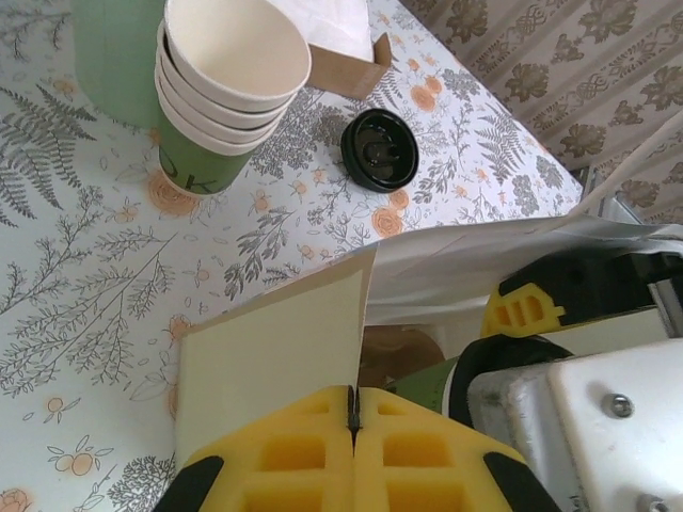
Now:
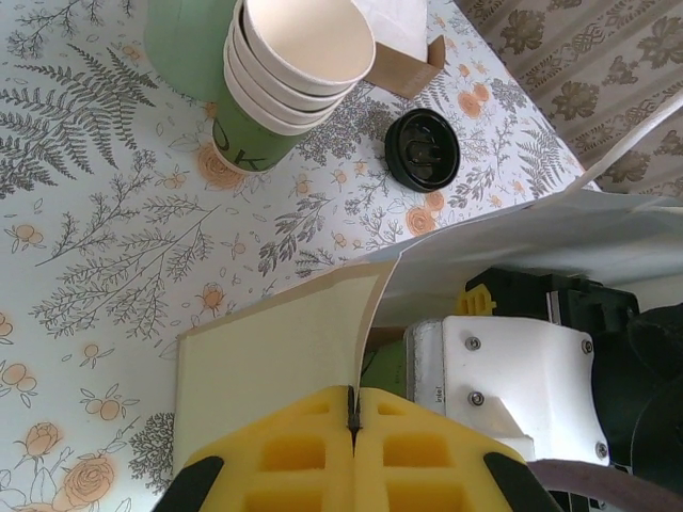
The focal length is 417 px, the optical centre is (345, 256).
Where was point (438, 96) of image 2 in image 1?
[390, 94]
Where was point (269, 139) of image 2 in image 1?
[215, 161]
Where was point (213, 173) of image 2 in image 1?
[166, 201]
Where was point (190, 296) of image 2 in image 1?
[156, 331]
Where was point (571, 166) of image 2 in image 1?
[531, 147]
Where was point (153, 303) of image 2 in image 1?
[117, 345]
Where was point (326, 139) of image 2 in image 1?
[280, 151]
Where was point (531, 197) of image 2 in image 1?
[496, 183]
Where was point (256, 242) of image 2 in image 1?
[220, 266]
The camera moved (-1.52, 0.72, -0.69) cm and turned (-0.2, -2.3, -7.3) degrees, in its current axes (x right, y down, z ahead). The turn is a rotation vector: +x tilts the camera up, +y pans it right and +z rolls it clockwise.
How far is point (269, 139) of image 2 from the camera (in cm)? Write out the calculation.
Match in image 1: (215, 161)
Lens distortion: small
Corrected for the turn = (215, 161) rotated by (0.2, 2.3, 7.3) degrees = (246, 146)
Parallax in x = 246 − 269 = -23 px
Pixels from centre = 246 − 345 = -99 px
Depth = (focal length × move right − pixels from centre × move ahead) ÷ parallax = (417 × (-1.52) − (-99) × (-0.69)) ÷ (-23) = (-633.84 − 68.31) ÷ (-23) = -702.15 ÷ (-23) = 30.5 cm
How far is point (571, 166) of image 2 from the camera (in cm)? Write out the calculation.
Match in image 1: (531, 147)
Lens distortion: small
Corrected for the turn = (531, 147) rotated by (0.2, 2.3, 7.3) degrees = (564, 169)
Parallax in x = 564 − 571 = -7 px, too small to triangulate
Depth by eye ≈ 65.3 cm
